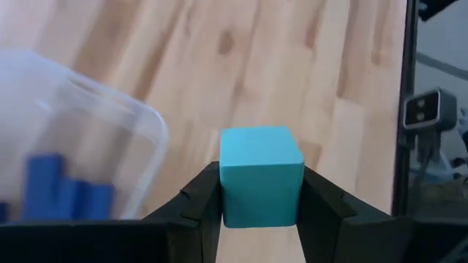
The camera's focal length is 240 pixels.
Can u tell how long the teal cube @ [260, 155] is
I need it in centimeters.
4.1 centimeters
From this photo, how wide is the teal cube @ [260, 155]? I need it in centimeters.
2.9 centimeters
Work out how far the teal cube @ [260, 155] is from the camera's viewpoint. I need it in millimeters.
85 millimeters
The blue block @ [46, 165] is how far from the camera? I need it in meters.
0.210 meters
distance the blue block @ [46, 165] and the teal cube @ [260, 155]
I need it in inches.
8.6 inches
